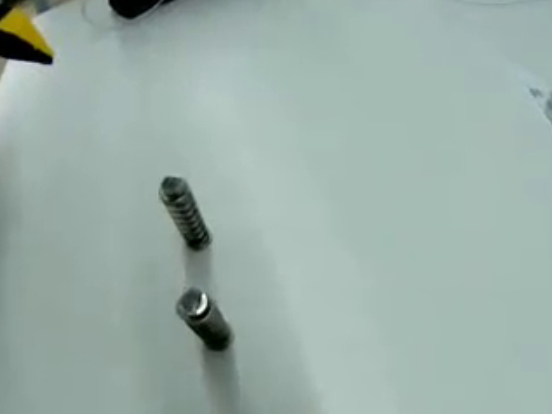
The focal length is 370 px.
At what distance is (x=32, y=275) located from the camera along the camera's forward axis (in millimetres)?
210

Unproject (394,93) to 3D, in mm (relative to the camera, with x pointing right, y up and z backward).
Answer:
(99, 101, -292)

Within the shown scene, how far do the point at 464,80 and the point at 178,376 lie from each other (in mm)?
347

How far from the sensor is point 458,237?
216mm

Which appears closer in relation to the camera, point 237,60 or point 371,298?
point 371,298

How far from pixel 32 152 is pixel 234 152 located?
19.0 centimetres

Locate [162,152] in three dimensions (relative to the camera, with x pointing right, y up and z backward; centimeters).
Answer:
(-8.2, 4.3, -26.1)

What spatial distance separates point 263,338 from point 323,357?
33 mm

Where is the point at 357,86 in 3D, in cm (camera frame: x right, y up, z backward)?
(6.9, 10.6, -29.6)

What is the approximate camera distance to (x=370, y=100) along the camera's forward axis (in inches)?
11.26

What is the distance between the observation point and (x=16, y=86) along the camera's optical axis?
357 mm

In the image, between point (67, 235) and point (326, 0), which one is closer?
point (67, 235)

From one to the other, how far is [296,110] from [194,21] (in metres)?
0.202

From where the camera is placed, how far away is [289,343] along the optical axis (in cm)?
18.2

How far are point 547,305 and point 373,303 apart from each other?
0.418ft

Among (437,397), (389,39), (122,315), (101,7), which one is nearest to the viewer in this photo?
(437,397)

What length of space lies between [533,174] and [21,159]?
43.7cm

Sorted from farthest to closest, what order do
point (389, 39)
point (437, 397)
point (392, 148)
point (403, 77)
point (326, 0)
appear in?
point (326, 0), point (389, 39), point (403, 77), point (392, 148), point (437, 397)

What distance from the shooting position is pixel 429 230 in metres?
0.218

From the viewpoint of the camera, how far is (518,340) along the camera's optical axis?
0.177 m

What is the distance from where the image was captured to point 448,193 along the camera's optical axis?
0.234 meters

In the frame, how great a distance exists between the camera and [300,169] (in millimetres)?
245

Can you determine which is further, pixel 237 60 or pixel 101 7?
pixel 101 7
